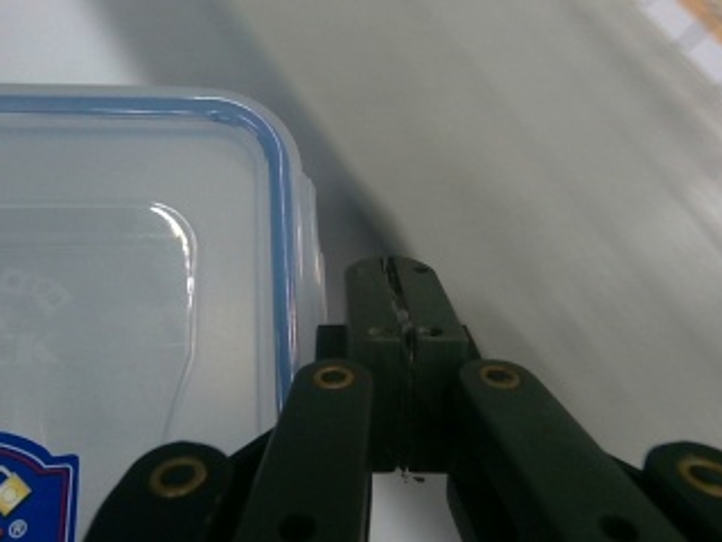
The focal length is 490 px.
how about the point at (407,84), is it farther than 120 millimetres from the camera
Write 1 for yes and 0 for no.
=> 1
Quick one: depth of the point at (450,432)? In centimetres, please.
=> 7.8 centimetres
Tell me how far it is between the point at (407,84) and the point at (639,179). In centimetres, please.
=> 9.7 centimetres
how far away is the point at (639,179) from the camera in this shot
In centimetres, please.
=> 19.0 centimetres
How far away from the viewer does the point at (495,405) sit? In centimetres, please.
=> 6.7 centimetres
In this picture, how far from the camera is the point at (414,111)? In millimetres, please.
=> 193 millimetres
